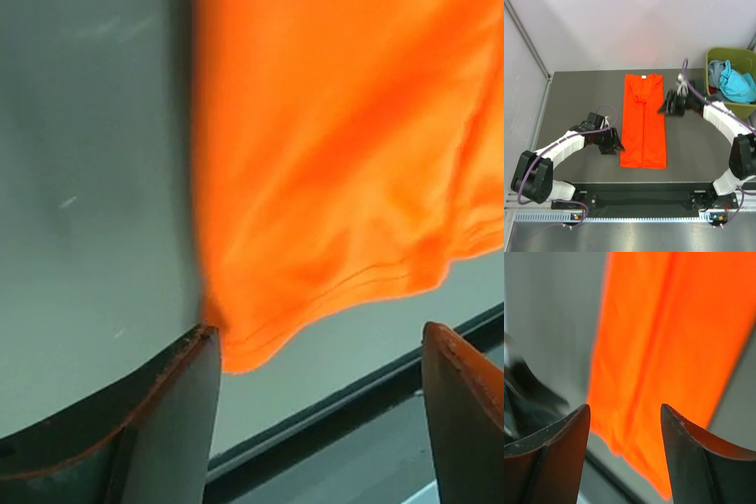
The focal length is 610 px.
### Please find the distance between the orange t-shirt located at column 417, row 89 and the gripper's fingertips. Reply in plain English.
About 9.0 cm from the orange t-shirt located at column 417, row 89.

